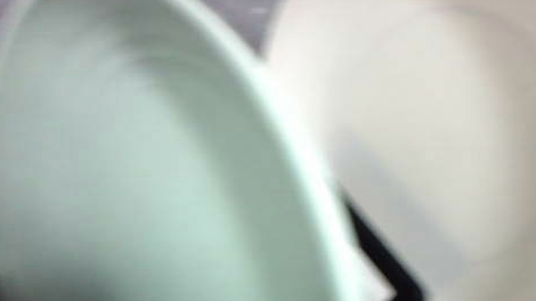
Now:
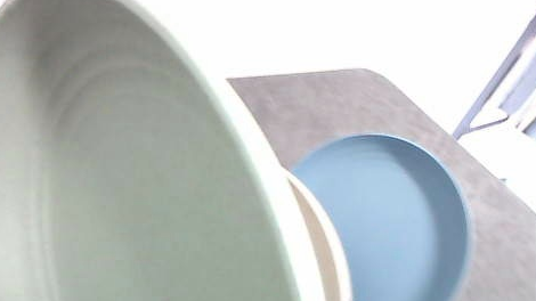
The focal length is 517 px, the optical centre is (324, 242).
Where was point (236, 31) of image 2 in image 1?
out of view
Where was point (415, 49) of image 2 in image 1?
out of view
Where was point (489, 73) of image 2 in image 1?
out of view
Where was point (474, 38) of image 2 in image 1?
out of view
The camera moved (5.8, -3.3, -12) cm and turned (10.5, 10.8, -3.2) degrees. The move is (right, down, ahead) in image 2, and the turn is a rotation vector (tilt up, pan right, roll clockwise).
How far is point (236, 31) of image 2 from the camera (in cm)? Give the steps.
Match in image 1: out of view, so can't triangulate
Estimated depth ≈ 71.8 cm
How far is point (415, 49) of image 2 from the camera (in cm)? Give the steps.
Match in image 1: out of view, so can't triangulate
Estimated depth ≈ 107.3 cm
